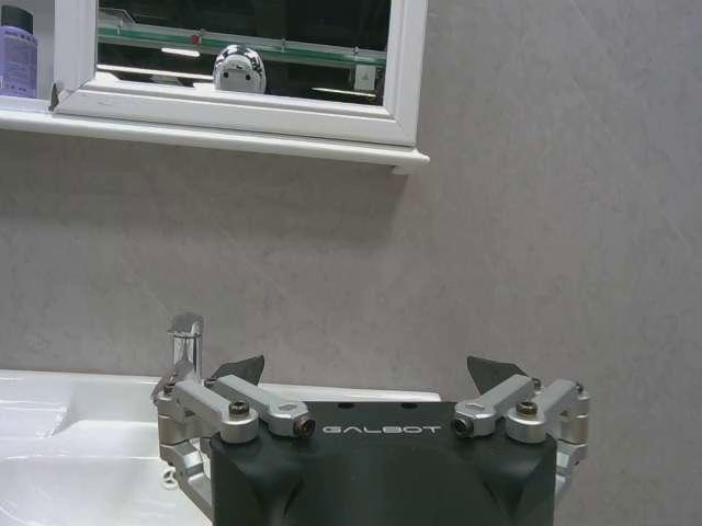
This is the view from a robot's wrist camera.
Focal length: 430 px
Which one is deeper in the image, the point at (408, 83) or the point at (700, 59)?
The point at (700, 59).
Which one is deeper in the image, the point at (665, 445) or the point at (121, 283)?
The point at (665, 445).
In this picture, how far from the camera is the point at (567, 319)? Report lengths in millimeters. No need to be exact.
603 millimetres.
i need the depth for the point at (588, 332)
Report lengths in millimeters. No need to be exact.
608 millimetres.
